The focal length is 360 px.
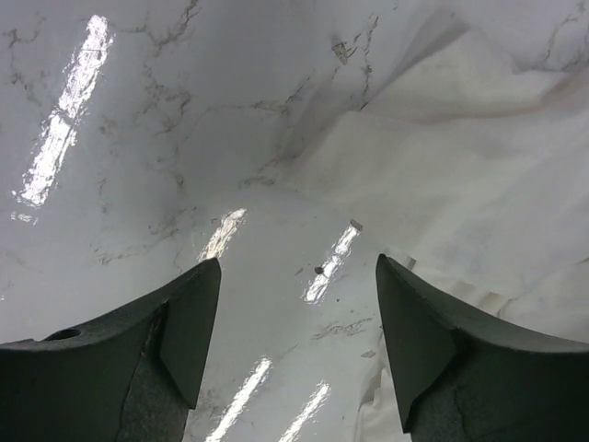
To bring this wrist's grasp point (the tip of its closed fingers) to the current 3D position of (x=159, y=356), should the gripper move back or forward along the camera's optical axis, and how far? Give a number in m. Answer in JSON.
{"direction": "back", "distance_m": 0.063}

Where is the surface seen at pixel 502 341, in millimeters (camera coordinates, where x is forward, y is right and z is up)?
(68, 39, -23)

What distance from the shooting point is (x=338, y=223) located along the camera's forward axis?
19.1 cm

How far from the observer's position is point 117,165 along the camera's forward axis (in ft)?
0.47

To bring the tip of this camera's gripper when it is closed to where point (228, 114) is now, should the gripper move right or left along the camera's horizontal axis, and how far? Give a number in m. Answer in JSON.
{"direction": "left", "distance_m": 0.028}

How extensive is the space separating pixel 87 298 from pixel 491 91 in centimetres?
22.1

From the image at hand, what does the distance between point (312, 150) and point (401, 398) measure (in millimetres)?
108

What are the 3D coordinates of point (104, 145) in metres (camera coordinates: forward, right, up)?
(0.140, -0.076, 0.030)

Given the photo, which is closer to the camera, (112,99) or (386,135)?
(112,99)

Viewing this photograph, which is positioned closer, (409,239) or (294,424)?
(409,239)

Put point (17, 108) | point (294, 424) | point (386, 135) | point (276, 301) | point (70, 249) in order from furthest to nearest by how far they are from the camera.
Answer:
1. point (294, 424)
2. point (276, 301)
3. point (386, 135)
4. point (70, 249)
5. point (17, 108)

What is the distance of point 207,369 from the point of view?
0.670 ft

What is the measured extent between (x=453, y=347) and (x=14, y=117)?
15.6 centimetres

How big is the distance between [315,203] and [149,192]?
0.253ft

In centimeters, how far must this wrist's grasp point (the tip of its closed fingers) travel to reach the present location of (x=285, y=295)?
5.5

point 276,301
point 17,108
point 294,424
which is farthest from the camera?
point 294,424

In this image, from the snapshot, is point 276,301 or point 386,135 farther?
point 276,301

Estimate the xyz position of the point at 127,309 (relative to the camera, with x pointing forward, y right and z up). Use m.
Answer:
(0.092, -0.044, -0.022)

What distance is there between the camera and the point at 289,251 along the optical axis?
0.19 meters

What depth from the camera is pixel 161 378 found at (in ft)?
0.29

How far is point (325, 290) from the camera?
20.7 cm

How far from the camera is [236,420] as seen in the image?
230 millimetres

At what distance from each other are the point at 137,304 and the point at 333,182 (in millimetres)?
111

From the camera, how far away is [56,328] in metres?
0.17

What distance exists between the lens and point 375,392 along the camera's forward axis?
0.26 meters

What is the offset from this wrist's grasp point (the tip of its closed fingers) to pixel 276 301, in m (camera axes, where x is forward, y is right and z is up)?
(0.050, -0.011, -0.025)

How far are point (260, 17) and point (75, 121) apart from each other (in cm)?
8.0
